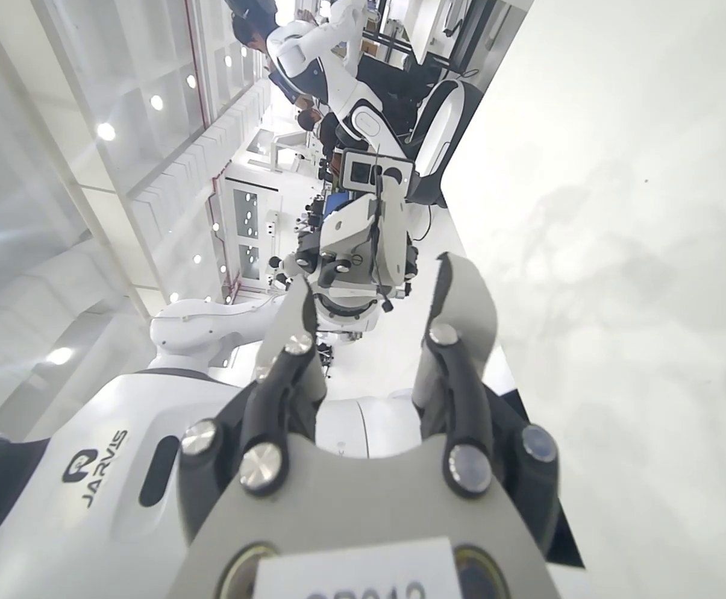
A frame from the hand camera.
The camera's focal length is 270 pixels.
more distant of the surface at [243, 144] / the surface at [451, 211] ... The surface at [243, 144].
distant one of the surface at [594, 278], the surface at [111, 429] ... The surface at [111, 429].
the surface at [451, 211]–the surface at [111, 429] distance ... 576 millimeters.
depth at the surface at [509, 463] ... 66 millimeters.
